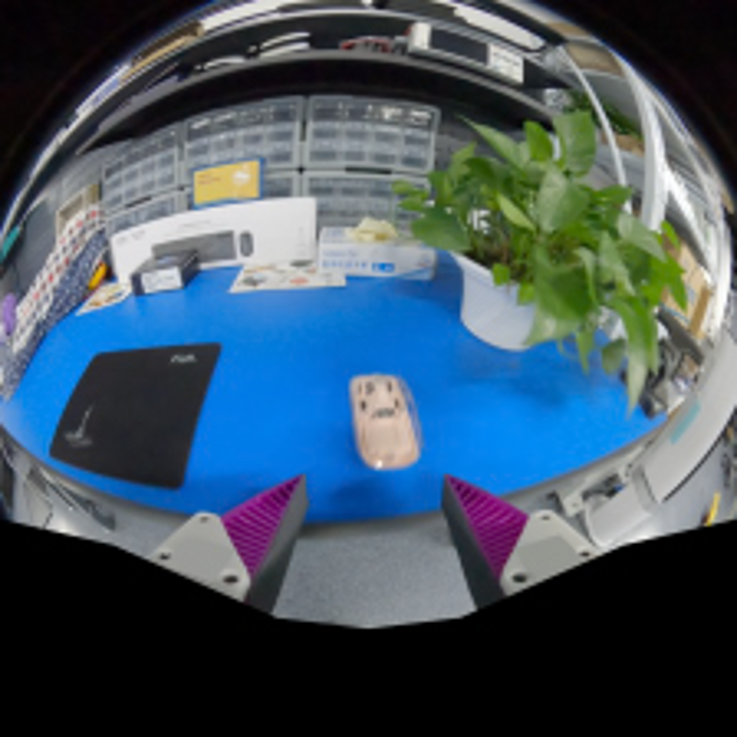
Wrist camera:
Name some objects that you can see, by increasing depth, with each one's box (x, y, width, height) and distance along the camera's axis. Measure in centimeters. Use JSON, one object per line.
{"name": "beige computer mouse", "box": [349, 375, 72, 95], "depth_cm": 25.6}
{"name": "yellow box", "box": [194, 158, 69, 53], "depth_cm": 43.3}
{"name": "small black box", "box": [132, 250, 65, 46], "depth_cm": 43.7}
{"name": "white tissue box", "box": [319, 227, 119, 53], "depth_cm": 49.3}
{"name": "paper card", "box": [230, 260, 115, 33], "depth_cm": 50.4}
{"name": "white keyboard box", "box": [112, 197, 204, 86], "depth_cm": 51.3}

